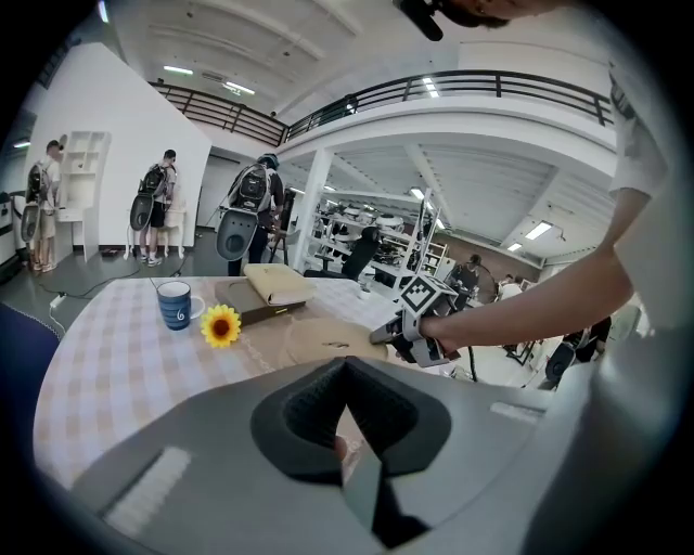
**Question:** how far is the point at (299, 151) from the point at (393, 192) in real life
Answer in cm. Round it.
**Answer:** 299 cm.

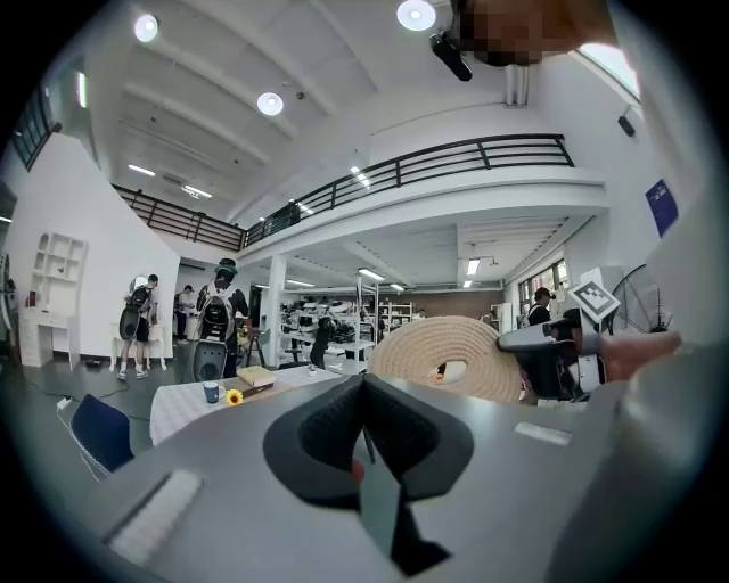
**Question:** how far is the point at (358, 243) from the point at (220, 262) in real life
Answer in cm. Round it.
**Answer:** 249 cm.

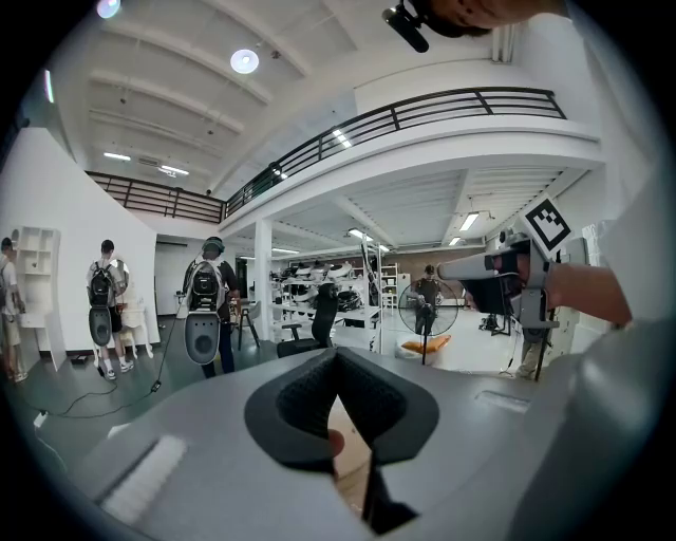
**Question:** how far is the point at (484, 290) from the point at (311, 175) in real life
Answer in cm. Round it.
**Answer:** 239 cm.

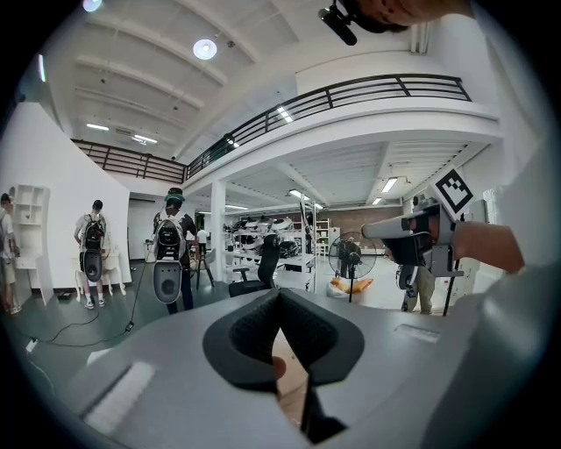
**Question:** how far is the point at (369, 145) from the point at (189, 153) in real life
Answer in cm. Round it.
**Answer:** 790 cm.

